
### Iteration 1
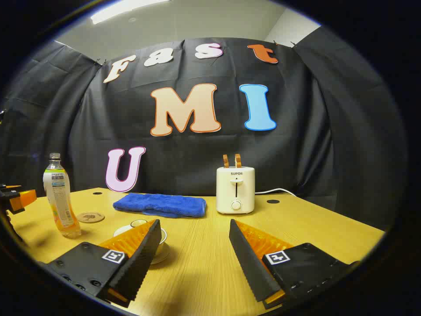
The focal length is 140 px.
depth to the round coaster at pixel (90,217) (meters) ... 0.275
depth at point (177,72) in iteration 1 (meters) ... 0.687
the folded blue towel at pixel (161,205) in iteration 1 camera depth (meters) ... 0.414

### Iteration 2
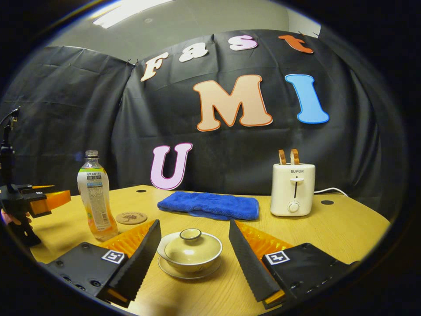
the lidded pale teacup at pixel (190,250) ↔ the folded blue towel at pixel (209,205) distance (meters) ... 0.265
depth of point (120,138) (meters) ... 0.869

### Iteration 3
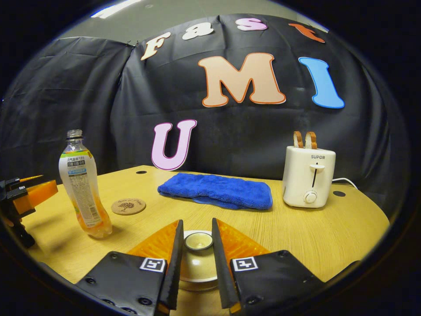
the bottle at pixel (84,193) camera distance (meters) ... 0.143
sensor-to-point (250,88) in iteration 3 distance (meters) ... 0.513
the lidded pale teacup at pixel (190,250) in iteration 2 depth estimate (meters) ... 0.138

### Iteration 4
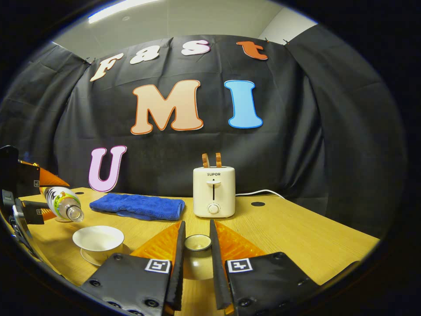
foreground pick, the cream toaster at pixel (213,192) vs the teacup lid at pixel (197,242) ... teacup lid

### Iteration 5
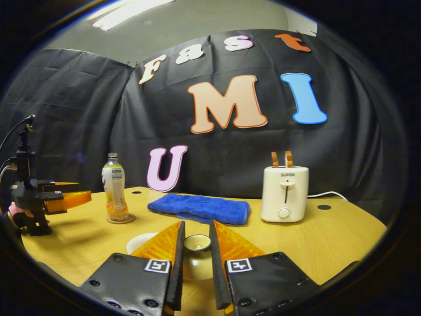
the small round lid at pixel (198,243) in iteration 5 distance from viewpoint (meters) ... 0.105
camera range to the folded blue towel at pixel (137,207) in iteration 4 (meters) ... 0.368

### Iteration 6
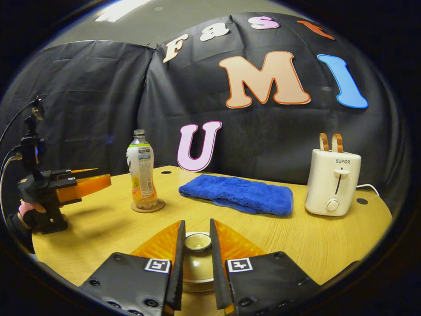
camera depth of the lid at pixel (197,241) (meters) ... 0.108
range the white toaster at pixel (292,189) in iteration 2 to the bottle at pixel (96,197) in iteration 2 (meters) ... 0.461
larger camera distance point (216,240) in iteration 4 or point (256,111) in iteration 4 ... point (256,111) in iteration 4
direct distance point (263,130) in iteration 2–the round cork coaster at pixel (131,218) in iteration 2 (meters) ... 0.642
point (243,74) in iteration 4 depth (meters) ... 0.624
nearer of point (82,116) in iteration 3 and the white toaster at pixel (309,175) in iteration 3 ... white toaster at pixel (309,175) in iteration 3
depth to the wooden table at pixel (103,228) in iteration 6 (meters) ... 0.198
